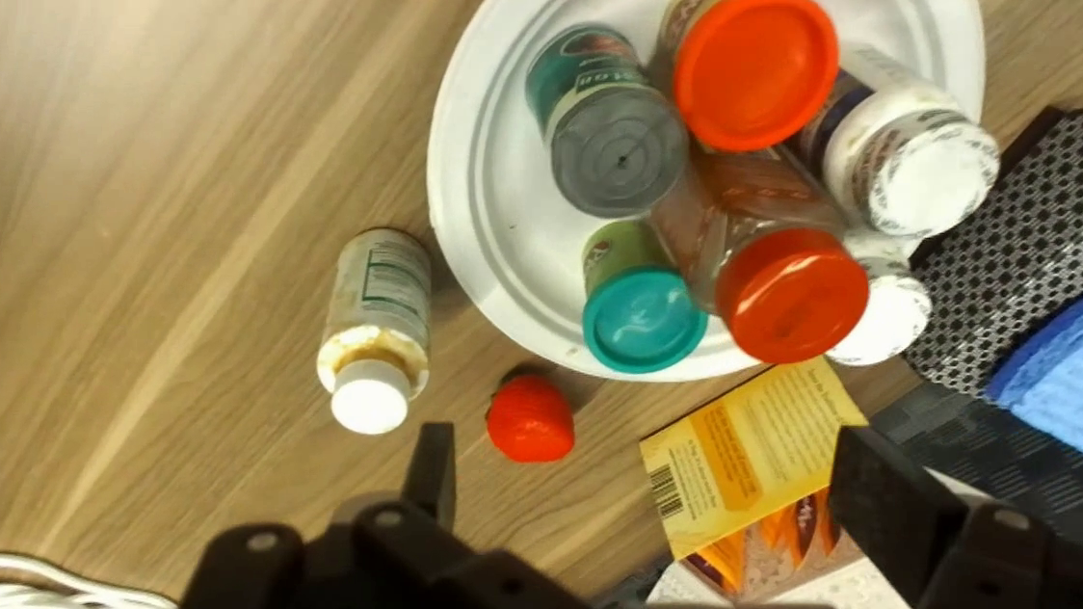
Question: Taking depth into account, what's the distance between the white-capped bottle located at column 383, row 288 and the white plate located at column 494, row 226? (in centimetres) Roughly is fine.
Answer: approx 6 cm

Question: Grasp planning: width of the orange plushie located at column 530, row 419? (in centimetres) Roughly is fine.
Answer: I'd say 4 cm.

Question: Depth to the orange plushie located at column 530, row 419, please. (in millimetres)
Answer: It's 340 mm away.

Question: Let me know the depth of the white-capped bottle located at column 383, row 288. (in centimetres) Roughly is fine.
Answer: The camera is 27 cm from the white-capped bottle located at column 383, row 288.

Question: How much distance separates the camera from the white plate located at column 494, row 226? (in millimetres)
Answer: The depth is 302 mm.

